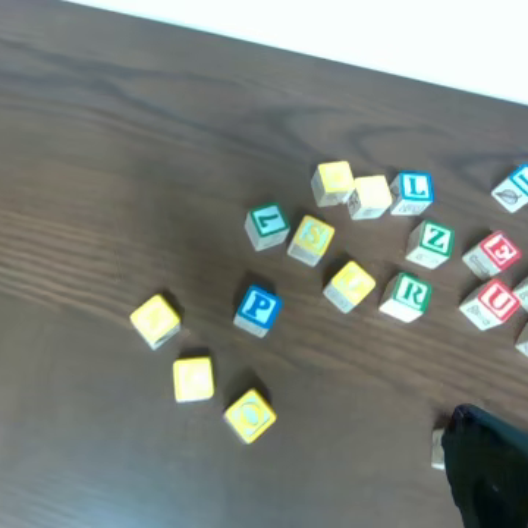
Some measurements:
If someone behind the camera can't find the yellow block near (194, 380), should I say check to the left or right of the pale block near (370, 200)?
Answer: Left
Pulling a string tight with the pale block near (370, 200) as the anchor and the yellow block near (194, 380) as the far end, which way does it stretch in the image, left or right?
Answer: Left
